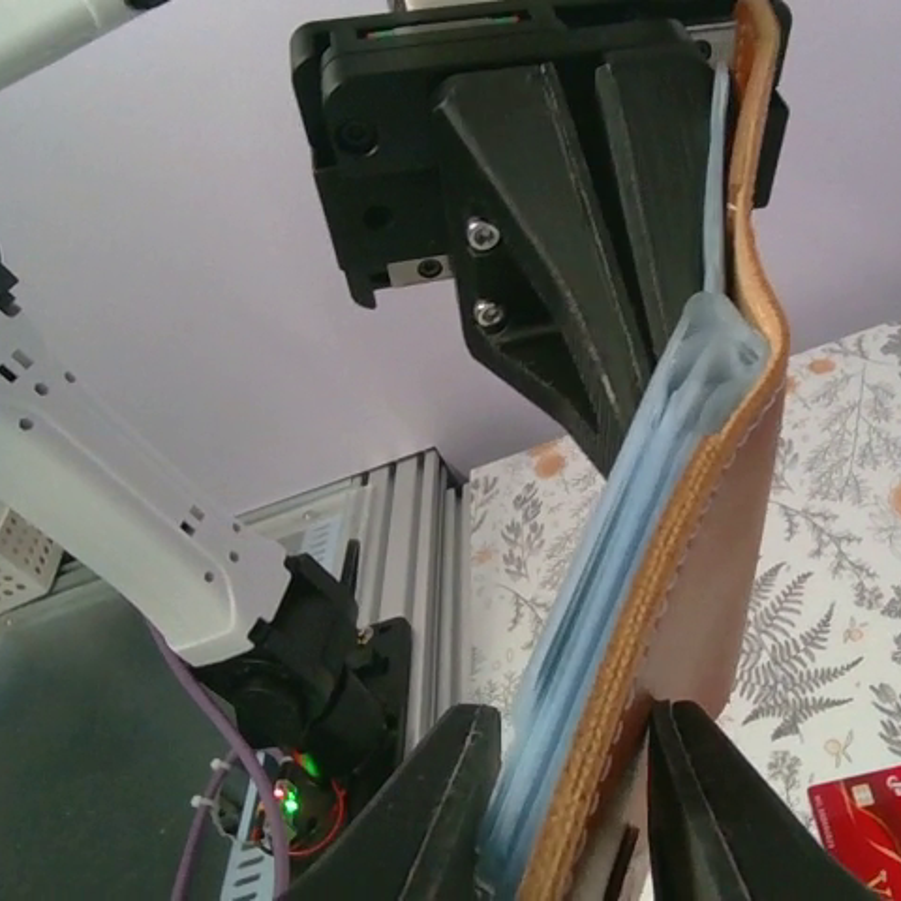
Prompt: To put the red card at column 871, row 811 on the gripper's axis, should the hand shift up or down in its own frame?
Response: You'd move down.

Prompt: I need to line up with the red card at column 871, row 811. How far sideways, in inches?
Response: Maybe 5.6 inches to the right.

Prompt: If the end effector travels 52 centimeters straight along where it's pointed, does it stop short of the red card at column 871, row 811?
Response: No

